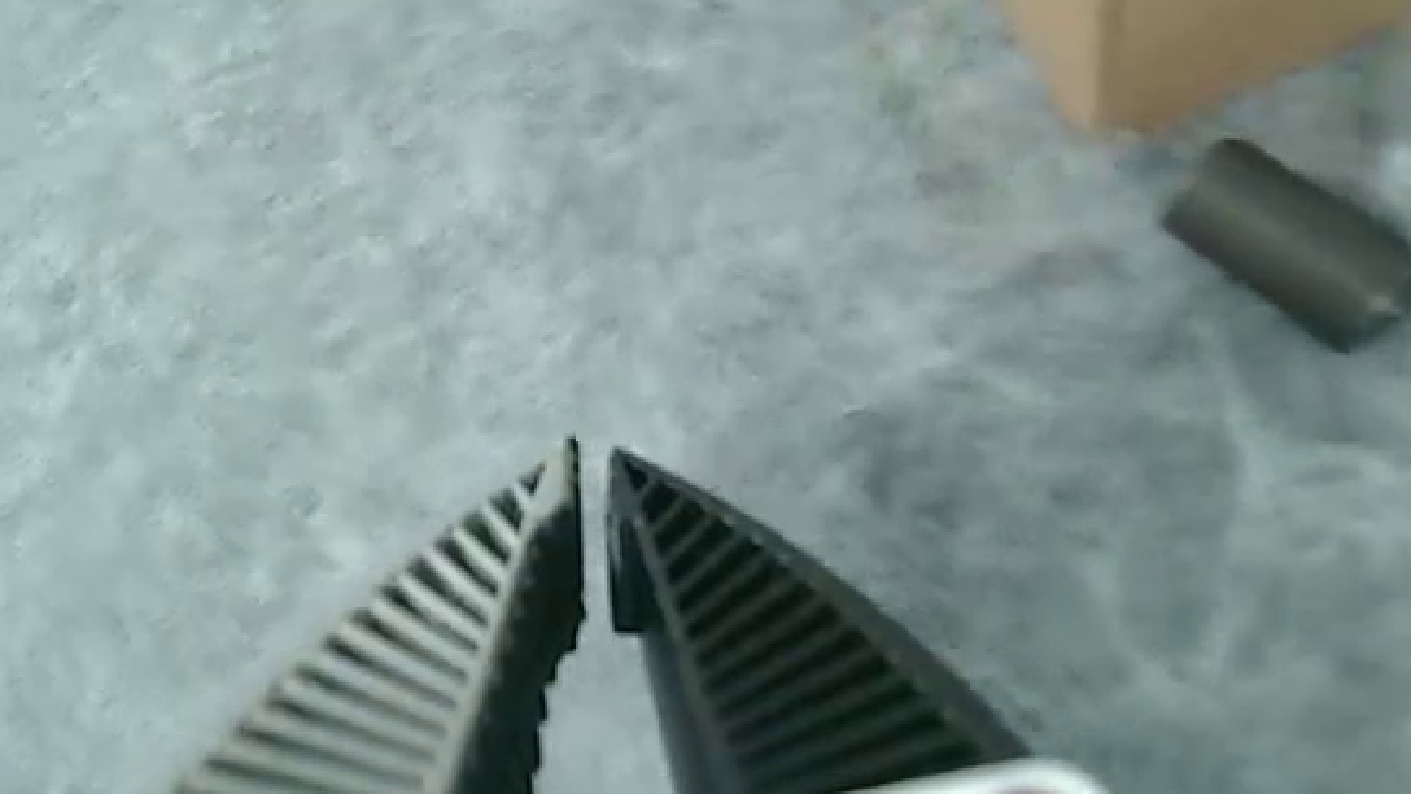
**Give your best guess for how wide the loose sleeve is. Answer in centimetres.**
2 centimetres

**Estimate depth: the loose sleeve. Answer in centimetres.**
16 centimetres

